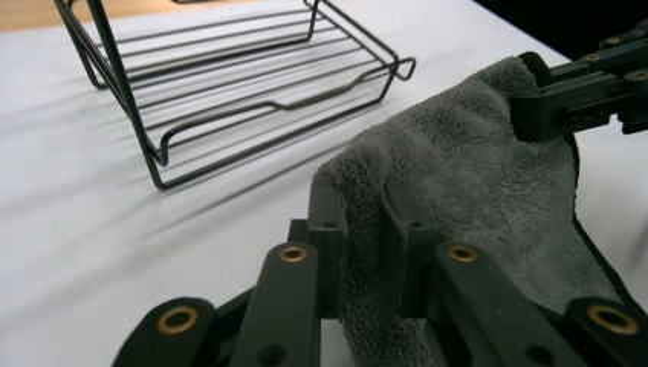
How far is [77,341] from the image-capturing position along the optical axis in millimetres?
143

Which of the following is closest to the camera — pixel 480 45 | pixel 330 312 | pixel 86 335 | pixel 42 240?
pixel 330 312

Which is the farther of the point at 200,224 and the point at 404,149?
the point at 200,224

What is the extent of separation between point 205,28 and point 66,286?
0.254m

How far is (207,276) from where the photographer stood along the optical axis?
172mm

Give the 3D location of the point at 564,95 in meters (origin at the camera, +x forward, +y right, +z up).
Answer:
(0.144, 0.105, 0.039)

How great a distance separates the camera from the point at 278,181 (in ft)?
0.723

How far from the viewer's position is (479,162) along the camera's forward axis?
0.155 m

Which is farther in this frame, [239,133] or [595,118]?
[239,133]

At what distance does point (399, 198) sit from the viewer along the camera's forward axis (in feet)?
0.299

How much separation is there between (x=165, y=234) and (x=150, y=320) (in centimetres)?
13.8

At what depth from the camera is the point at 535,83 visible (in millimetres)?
154

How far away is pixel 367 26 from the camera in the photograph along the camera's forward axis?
0.388 meters

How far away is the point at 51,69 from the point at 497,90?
0.966 ft

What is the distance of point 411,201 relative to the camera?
8.9 centimetres

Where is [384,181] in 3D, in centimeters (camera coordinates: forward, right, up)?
(10.1, 1.8, 0.1)
